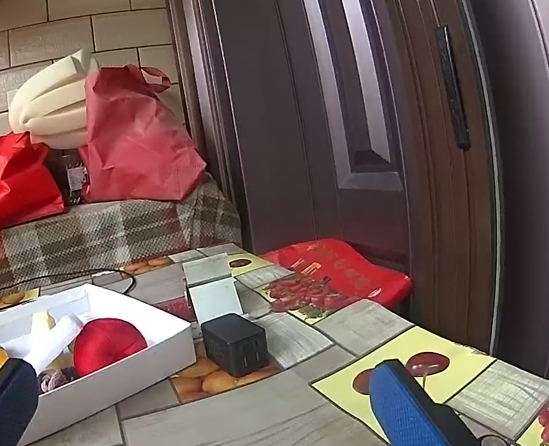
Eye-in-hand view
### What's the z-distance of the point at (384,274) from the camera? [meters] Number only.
0.749

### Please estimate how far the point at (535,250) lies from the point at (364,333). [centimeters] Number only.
29.3

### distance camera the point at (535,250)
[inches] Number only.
17.9

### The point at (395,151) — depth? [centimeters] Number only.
69.5

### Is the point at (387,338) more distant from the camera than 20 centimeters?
Yep.

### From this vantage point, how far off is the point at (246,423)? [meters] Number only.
0.267

